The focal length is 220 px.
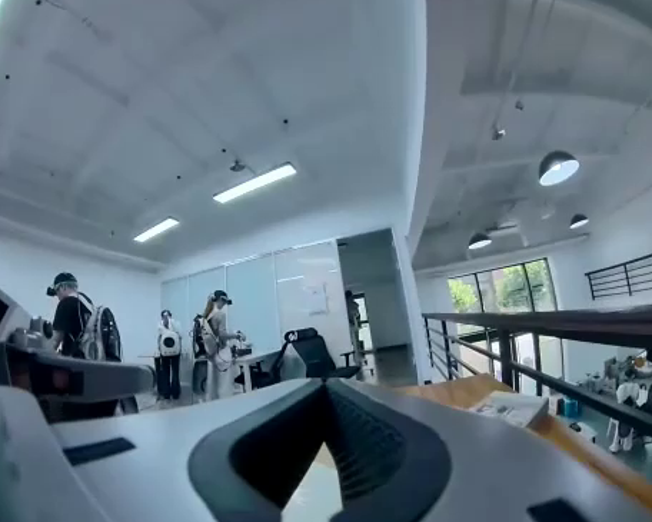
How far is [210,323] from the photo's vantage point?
2318mm

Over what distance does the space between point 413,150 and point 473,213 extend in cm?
458.7

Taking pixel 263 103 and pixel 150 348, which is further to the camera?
pixel 150 348

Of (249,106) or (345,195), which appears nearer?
(249,106)

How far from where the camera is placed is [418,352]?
2637 millimetres

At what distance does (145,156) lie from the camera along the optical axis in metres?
2.526

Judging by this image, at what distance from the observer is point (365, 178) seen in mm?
3458

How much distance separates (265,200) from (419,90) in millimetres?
3388

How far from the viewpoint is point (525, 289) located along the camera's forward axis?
15.403 feet

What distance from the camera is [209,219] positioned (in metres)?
4.310

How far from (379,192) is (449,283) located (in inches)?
147.33

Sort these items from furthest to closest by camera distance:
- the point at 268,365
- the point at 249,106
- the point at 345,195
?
the point at 345,195 → the point at 268,365 → the point at 249,106

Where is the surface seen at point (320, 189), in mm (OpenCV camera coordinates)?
(-87, -1248, 3657)

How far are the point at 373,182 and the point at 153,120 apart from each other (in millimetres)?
3321

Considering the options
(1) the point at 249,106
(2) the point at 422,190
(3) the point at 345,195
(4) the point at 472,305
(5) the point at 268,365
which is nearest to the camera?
(2) the point at 422,190

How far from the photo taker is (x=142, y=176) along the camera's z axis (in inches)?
112.25

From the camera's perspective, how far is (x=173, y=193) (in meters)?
3.429

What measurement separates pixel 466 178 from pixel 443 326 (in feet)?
10.433

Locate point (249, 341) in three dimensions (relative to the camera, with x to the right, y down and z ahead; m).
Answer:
(-1.295, 1.343, 3.365)

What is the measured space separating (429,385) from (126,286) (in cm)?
553.5

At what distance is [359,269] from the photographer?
19.801 ft

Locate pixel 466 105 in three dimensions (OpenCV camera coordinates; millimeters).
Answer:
(1838, -2078, 2195)

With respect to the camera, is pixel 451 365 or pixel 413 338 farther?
pixel 413 338
